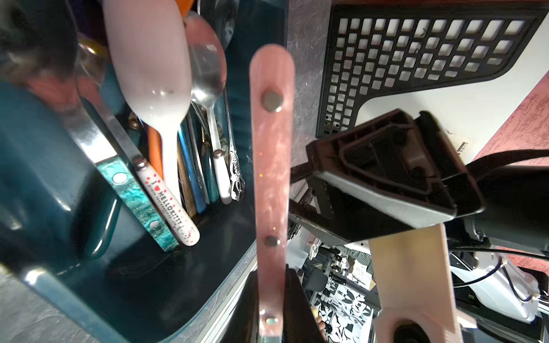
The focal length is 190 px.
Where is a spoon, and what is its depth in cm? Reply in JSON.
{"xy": [206, 55], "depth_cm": 12.3}
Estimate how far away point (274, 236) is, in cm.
6.9
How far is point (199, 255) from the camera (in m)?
0.189
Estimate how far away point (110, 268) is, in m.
0.144
